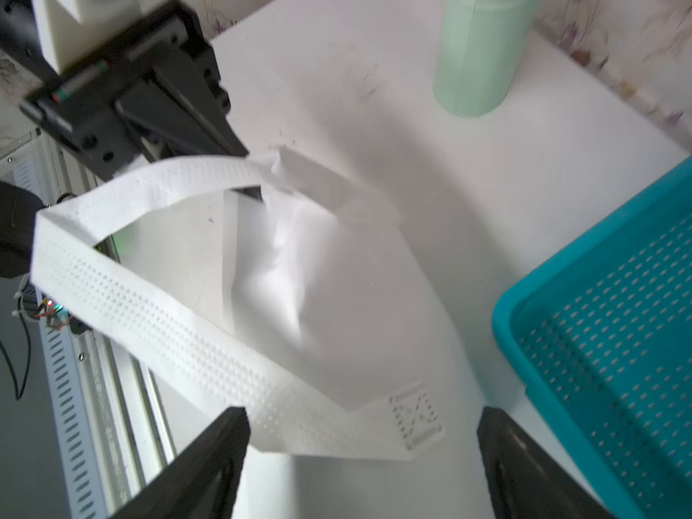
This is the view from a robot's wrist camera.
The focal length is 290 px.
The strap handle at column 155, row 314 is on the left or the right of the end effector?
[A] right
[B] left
B
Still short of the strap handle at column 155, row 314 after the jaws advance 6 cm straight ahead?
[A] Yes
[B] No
B
